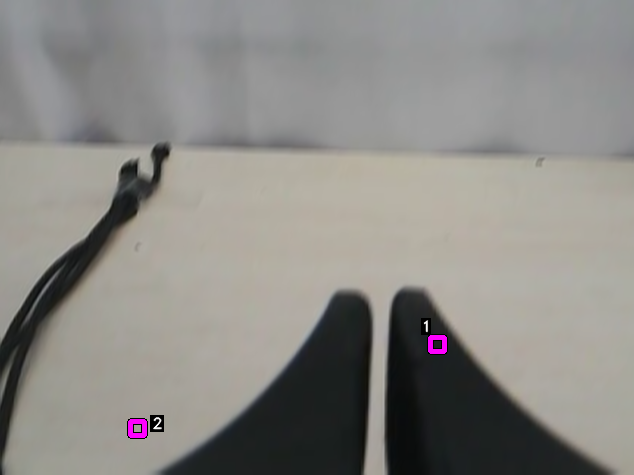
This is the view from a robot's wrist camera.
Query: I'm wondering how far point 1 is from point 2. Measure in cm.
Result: 36.1
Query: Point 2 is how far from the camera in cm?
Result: 42.6
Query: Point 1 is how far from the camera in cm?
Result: 9.7
